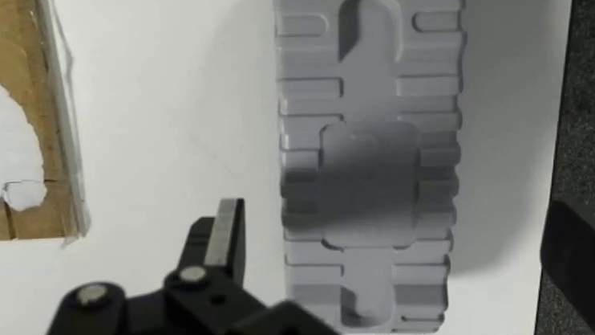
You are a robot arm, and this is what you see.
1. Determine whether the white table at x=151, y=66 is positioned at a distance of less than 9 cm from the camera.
No
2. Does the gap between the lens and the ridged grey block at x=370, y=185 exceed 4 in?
Yes
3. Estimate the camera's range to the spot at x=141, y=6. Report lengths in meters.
I'd estimate 0.200 m.
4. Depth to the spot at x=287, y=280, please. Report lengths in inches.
The spot at x=287, y=280 sits about 7.1 in away.
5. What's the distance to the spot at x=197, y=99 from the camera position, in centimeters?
Estimated at 21.2 cm.
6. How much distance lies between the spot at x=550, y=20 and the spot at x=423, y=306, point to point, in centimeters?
Roughly 11.3 cm in a straight line.
